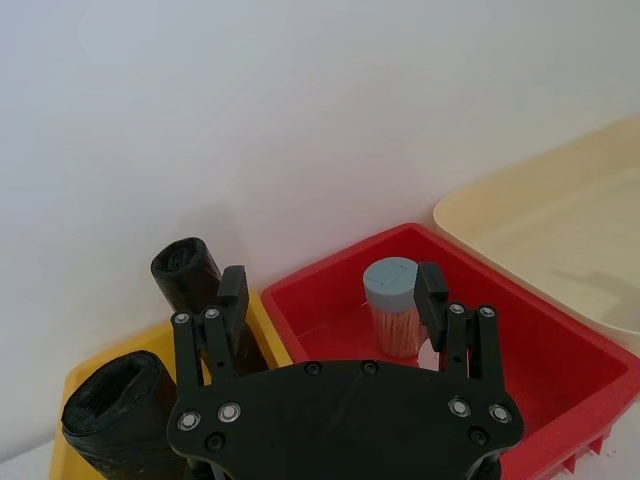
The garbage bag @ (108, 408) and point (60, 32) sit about 23 cm from each other.
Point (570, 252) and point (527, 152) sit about 13 cm from each other.
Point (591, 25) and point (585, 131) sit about 13 cm from each other.
